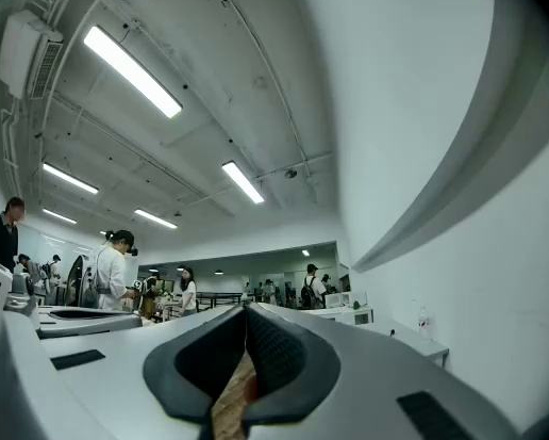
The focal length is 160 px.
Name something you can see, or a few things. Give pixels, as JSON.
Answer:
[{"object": "grey table", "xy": [418, 343]}]

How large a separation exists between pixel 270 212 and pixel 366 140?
3.365m

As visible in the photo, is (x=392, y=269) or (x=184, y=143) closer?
(x=392, y=269)

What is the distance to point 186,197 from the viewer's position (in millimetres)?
3855

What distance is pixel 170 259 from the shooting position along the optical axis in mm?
4919

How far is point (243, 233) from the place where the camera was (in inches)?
170.04

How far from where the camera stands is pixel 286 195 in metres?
3.652

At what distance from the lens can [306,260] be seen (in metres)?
5.298

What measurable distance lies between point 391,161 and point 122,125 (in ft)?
10.624

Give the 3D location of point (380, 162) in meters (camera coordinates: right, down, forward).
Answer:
(0.657, -0.349, 0.901)

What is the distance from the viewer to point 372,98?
687 millimetres

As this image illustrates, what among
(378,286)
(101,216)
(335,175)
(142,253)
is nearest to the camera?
(378,286)

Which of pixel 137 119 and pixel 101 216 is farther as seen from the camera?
pixel 101 216

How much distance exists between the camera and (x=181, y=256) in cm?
479.2

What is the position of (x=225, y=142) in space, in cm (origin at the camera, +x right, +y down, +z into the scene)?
(-76.3, -125.7, 235.9)

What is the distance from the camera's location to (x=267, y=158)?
269.2cm

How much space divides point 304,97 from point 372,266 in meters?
2.304

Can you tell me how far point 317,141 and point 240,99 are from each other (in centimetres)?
122.3
